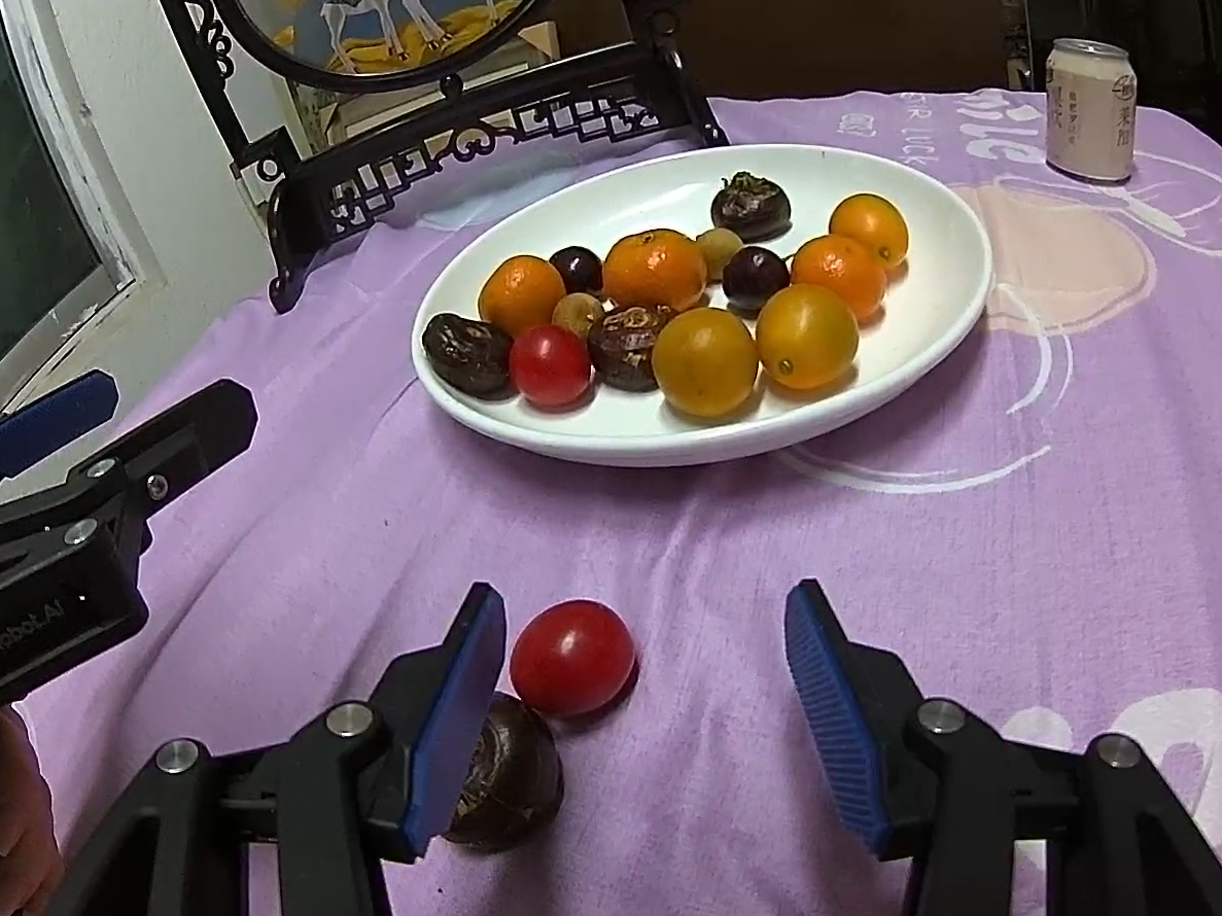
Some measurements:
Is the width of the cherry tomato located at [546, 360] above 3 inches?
no
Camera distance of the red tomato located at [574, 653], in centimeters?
Roughly 14.9 centimeters from the viewpoint.
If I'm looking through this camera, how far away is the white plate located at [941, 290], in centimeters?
About 23.6 centimeters from the camera.
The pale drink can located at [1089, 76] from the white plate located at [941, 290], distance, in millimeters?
approx 223 millimeters
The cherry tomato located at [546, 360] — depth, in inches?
It's roughly 9.1 inches from the lens.
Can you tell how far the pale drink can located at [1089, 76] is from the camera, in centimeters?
It's about 27.1 centimeters away.
